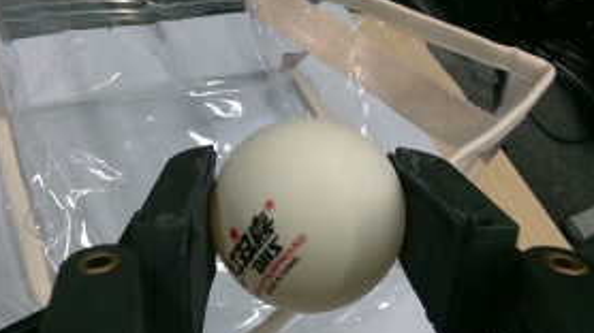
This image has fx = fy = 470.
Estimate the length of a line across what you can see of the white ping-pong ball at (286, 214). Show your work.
True size ≈ 3.5 cm
Endpoints: (212, 214), (404, 214)
Size in pixels = 404 - 212 = 192 px
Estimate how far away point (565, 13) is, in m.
1.63
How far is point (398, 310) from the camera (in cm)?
33.5
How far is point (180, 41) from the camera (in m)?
0.40
